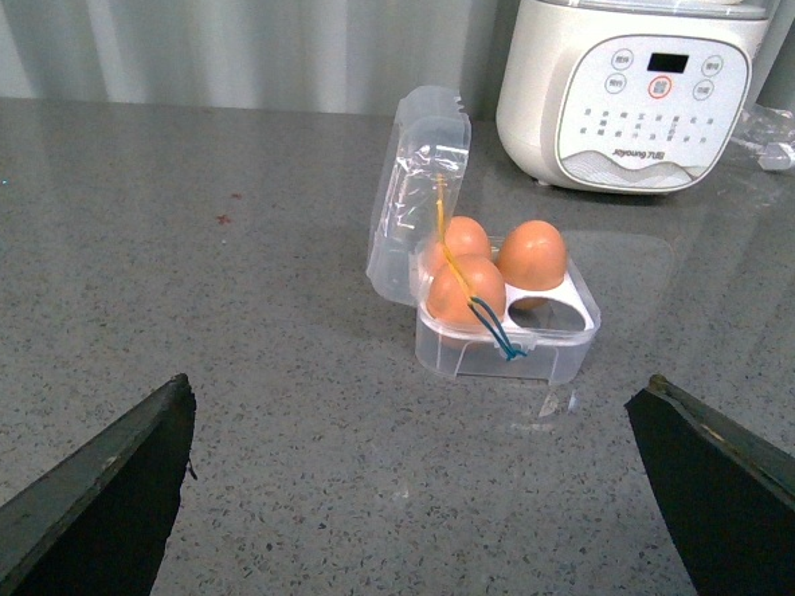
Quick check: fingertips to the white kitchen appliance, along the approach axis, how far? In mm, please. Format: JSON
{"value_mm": 386}
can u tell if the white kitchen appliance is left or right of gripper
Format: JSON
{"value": "right"}
